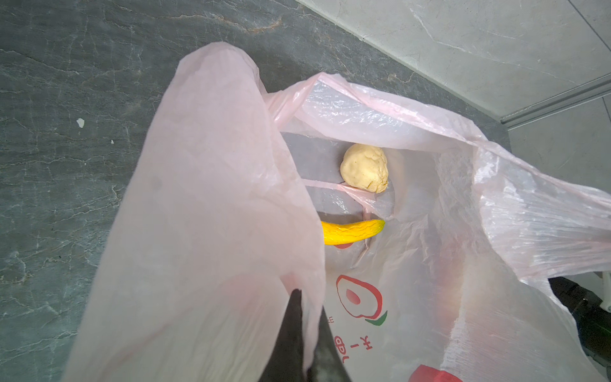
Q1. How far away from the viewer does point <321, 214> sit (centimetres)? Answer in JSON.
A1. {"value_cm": 33.4}

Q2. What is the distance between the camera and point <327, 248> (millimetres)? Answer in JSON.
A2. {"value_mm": 324}

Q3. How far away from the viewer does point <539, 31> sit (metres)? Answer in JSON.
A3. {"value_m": 0.452}

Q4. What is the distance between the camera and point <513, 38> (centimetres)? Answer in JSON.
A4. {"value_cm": 47.1}

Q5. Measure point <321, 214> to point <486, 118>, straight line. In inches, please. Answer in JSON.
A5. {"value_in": 25.0}

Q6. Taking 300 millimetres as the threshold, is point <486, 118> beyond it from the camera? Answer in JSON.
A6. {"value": true}

